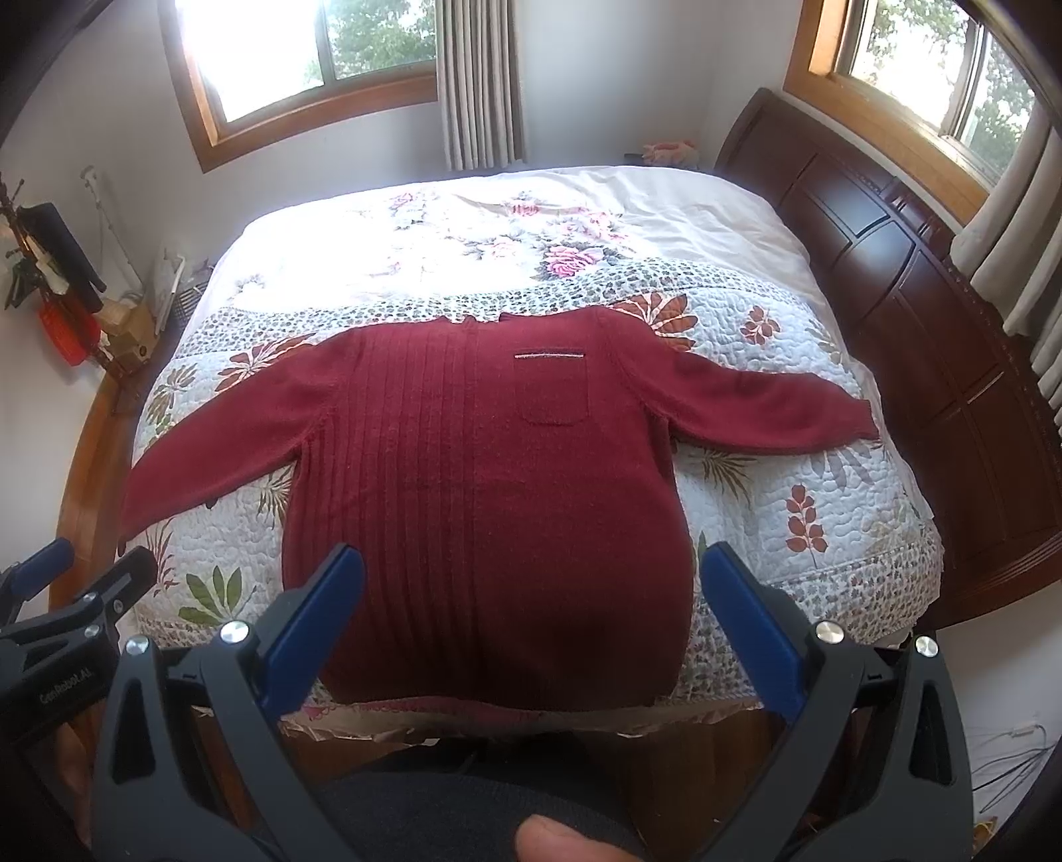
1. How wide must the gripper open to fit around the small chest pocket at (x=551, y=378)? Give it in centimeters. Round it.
9 centimeters
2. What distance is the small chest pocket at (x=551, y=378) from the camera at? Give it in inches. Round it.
19 inches
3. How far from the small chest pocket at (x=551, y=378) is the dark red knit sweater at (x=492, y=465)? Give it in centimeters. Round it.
13 centimeters
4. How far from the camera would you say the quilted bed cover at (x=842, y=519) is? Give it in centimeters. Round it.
44 centimeters
